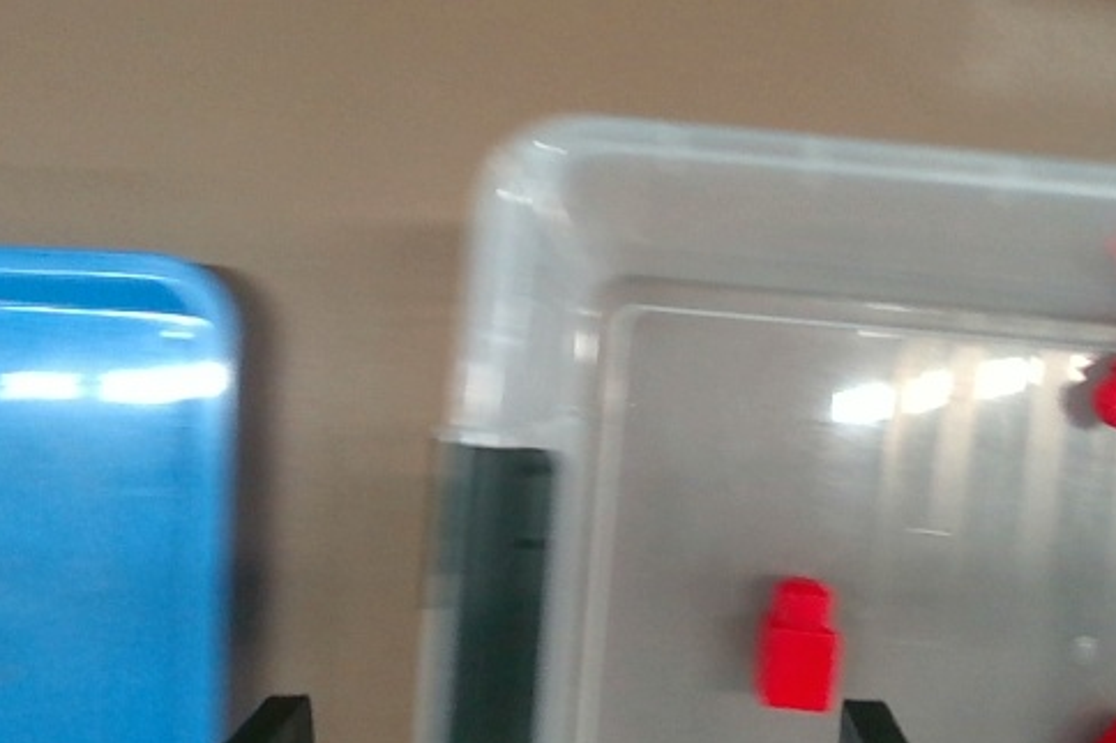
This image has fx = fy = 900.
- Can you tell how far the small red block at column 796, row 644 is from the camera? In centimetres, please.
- Roughly 40.0 centimetres from the viewpoint.
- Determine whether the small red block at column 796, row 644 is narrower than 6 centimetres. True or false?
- True.
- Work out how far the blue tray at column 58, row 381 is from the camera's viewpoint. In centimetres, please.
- Roughly 43.5 centimetres from the viewpoint.
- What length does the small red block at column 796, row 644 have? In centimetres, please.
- 5.9 centimetres.
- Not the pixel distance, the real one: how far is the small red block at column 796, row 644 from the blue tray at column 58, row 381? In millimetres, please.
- About 376 millimetres apart.
